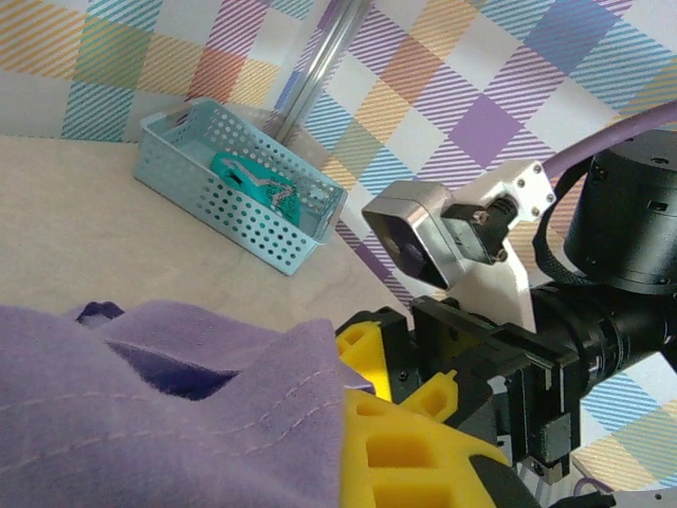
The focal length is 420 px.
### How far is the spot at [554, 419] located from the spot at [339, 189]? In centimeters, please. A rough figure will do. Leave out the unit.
61

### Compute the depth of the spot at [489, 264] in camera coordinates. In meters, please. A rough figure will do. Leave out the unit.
0.16

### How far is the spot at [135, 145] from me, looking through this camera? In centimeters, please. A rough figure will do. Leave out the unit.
64

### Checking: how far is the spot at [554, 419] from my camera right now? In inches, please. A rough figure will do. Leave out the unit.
6

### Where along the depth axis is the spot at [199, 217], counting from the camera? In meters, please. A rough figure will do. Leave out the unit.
0.59

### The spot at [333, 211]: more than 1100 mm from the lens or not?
Nope

